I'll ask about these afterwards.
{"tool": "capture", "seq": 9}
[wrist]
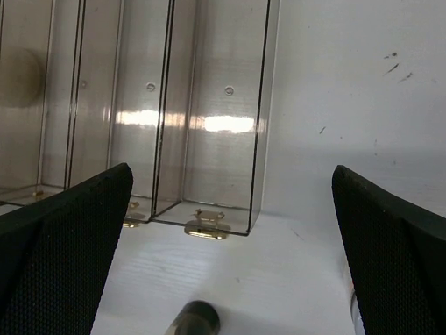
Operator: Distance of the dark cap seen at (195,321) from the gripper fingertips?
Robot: 22.0 cm
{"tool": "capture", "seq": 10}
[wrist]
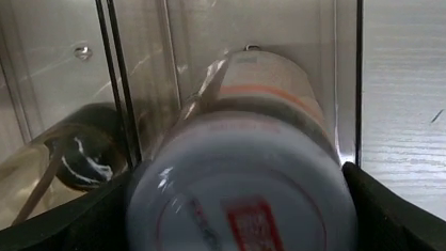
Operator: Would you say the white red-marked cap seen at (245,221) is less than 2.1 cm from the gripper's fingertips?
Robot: no
